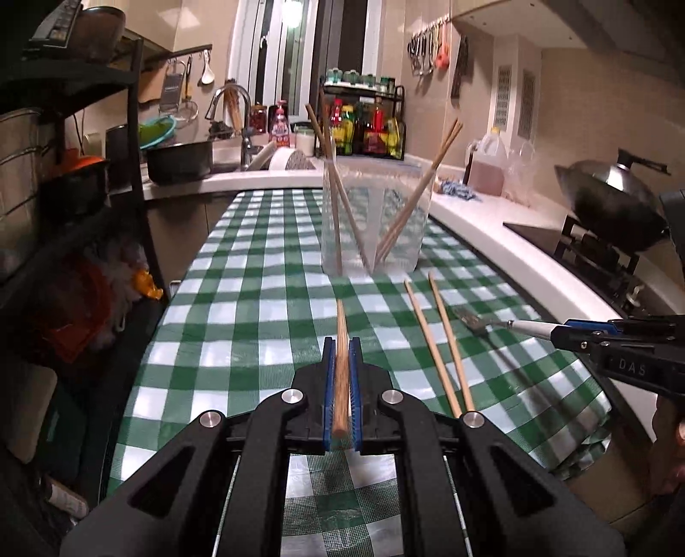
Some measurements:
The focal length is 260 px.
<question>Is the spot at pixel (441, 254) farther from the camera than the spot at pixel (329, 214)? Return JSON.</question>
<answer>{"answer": true}</answer>
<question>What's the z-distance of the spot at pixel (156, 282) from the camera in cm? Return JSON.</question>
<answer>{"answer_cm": 75.3}</answer>
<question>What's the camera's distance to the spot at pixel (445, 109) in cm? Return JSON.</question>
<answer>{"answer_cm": 78.3}</answer>
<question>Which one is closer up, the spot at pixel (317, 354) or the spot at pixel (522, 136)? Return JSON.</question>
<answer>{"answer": "spot at pixel (317, 354)"}</answer>
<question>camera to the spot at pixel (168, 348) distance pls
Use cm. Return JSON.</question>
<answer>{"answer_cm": 21.5}</answer>
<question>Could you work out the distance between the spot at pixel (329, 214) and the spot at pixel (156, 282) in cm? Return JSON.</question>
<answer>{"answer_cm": 77.4}</answer>
